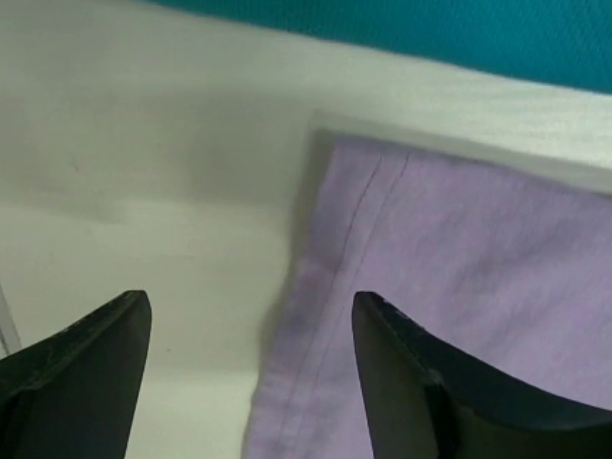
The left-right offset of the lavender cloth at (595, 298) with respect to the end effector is 10.4 centimetres right.
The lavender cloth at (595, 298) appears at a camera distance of 16.6 centimetres.
